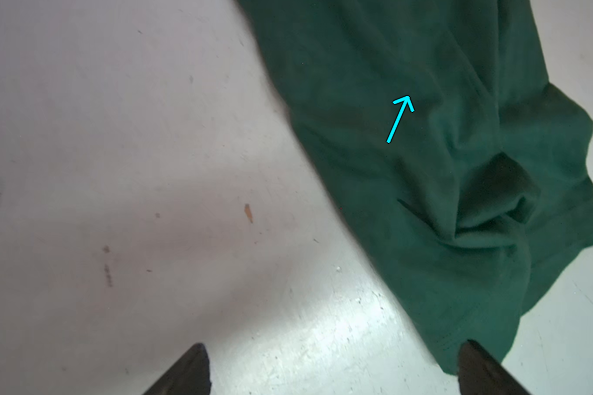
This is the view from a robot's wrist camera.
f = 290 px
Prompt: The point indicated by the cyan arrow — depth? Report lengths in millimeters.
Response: 177 millimeters

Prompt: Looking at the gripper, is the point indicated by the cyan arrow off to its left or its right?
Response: right

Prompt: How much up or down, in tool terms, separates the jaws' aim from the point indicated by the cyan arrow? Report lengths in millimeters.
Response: up by 58 millimeters

